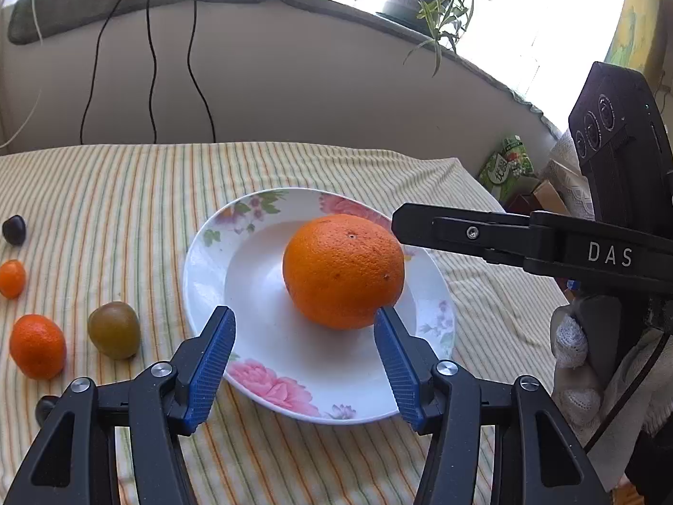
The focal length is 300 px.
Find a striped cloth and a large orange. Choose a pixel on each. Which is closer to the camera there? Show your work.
Striped cloth: at (114, 218), depth ≈ 20.1 cm
Large orange: at (342, 263), depth ≈ 15.1 cm
Compare the depths: 15.1 < 20.1
Closer: large orange
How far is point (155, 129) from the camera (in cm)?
39.5
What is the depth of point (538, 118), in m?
0.670
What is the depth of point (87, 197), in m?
0.204
